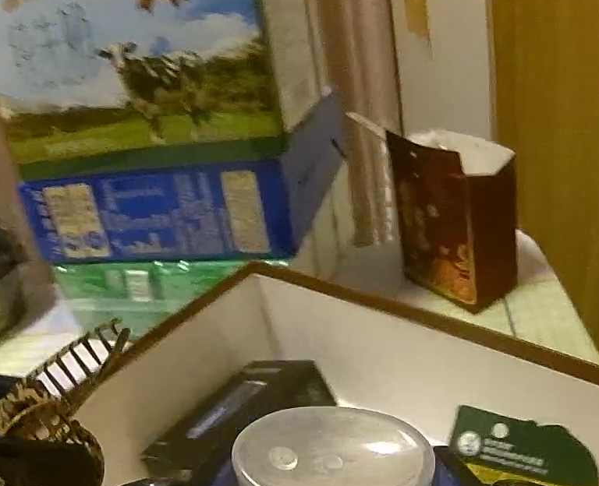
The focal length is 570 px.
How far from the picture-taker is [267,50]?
0.409 meters

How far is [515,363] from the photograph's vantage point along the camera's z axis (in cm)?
32.6

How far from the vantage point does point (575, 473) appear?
0.264 meters

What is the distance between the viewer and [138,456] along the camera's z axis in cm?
39.7

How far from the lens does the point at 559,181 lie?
2.104 ft

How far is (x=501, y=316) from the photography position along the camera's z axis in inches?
20.87

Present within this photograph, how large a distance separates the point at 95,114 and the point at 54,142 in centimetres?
5.7

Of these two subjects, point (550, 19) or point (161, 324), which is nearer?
point (161, 324)

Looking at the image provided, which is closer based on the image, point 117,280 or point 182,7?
point 182,7

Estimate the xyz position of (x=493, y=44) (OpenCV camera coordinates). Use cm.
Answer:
(20.2, -21.7, 57.3)

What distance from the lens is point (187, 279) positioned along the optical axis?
52.3 centimetres

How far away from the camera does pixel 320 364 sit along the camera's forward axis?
18.21 inches

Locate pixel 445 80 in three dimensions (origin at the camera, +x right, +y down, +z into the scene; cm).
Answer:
(21.3, -24.6, 82.6)

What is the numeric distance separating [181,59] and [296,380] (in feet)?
0.831

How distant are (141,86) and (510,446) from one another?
0.369 m

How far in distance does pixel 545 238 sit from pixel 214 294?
445 mm

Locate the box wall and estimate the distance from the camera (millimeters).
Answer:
[414, 341], 377 millimeters

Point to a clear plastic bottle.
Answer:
(328, 481)

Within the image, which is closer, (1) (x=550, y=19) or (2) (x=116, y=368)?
(2) (x=116, y=368)
